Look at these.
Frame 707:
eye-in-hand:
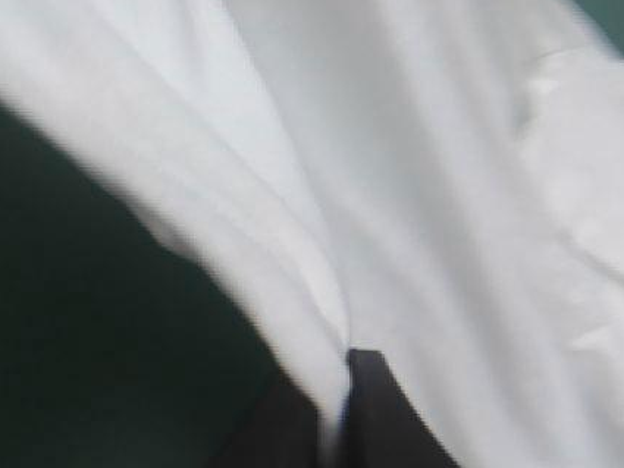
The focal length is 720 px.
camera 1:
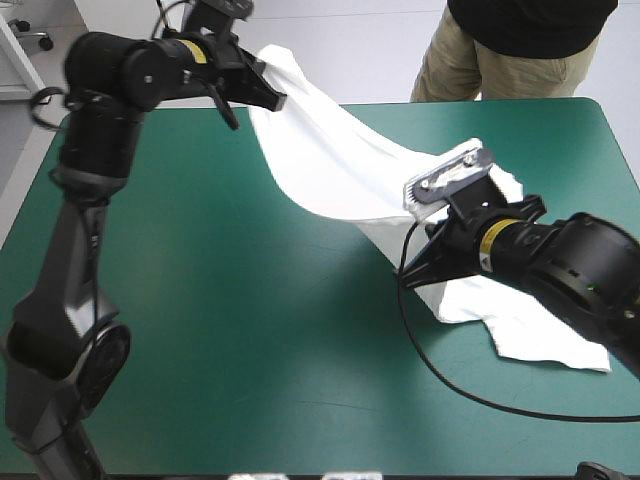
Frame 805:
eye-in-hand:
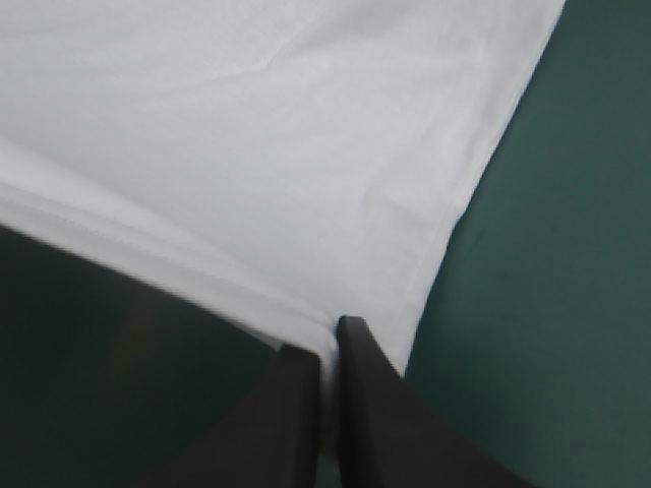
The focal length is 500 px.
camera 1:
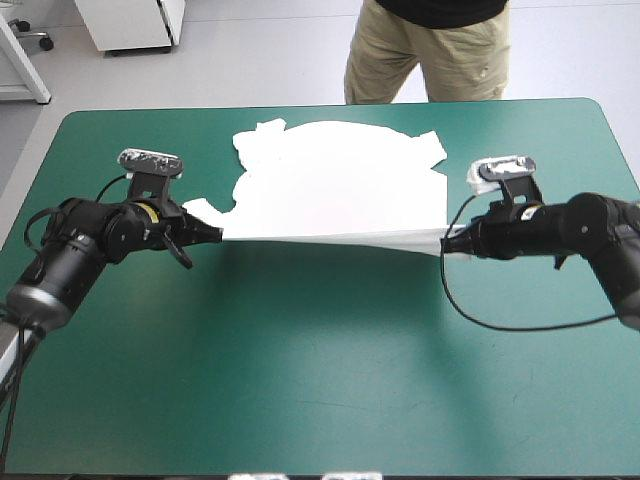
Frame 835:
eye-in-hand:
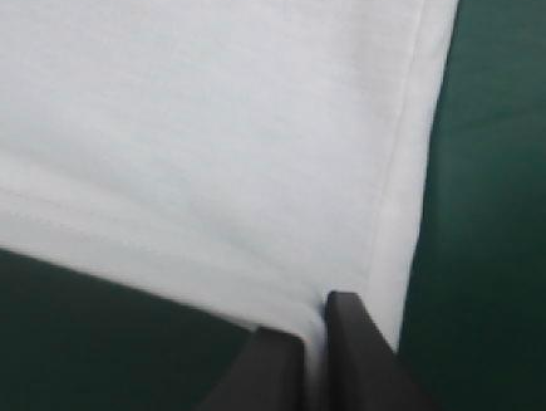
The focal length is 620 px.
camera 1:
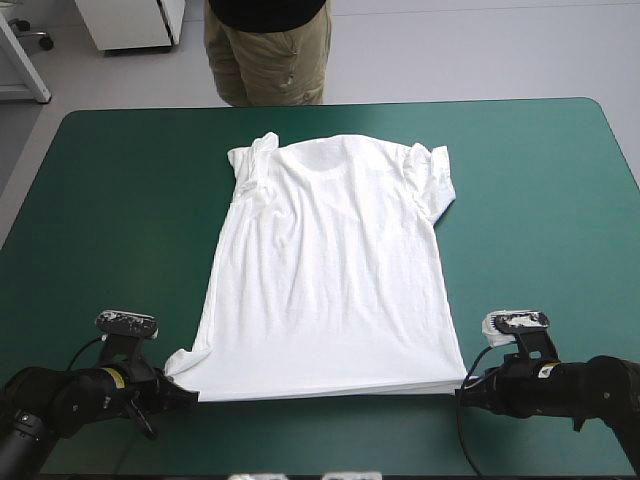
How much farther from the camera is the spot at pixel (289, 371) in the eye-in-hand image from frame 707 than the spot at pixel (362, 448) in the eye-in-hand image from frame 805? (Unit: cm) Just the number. 4.0
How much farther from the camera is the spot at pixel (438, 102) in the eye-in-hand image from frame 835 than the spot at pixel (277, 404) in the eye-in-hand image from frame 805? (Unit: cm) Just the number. 7.6
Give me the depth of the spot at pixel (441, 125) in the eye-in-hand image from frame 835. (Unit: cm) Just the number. 15.5
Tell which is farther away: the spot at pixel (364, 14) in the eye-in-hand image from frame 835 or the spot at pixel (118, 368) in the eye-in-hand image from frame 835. spot at pixel (118, 368) in the eye-in-hand image from frame 835
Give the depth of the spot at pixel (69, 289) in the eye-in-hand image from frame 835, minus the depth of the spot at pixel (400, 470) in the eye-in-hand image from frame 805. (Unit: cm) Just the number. 14.3
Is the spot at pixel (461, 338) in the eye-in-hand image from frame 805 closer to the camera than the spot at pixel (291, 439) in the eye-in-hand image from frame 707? Nope
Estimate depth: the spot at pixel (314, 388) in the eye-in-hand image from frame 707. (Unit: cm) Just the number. 10.4
